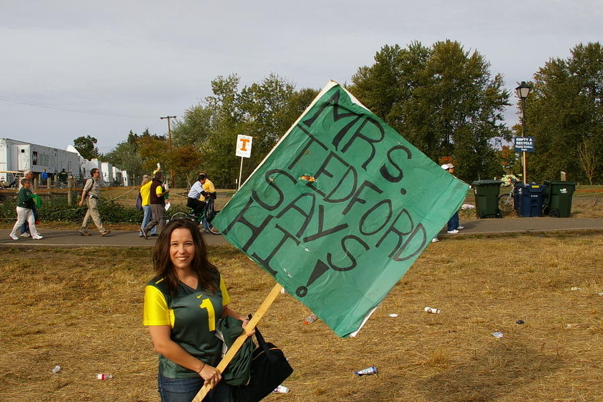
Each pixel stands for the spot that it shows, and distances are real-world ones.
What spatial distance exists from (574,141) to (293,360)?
1935 inches

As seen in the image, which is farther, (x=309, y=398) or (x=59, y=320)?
(x=59, y=320)

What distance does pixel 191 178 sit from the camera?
50359mm

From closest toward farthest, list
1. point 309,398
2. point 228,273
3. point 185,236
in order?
point 185,236 → point 309,398 → point 228,273

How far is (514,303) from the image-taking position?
26.8ft

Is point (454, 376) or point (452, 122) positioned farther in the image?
point (452, 122)

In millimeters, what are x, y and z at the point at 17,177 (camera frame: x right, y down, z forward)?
(-17089, -1388, 36591)

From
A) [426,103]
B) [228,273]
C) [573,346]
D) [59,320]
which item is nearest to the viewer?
[573,346]

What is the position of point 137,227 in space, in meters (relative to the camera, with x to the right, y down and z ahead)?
(-4.94, 0.79, 18.47)

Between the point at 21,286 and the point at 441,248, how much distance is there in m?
8.04

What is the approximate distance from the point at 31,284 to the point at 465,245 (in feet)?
27.9

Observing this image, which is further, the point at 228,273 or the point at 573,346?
the point at 228,273

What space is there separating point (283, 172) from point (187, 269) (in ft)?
2.37

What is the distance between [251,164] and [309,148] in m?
53.7

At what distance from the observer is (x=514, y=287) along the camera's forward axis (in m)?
9.14

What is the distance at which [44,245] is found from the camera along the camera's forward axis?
45.9ft

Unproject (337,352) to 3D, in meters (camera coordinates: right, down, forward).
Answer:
(0.35, 1.52, 6.30)

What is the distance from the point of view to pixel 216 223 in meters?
3.28

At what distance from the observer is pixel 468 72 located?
158 ft

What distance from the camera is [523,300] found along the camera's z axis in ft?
27.3

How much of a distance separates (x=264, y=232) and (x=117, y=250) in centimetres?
1065

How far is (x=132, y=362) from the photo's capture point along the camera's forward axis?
20.0ft

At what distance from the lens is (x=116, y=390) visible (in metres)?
5.34
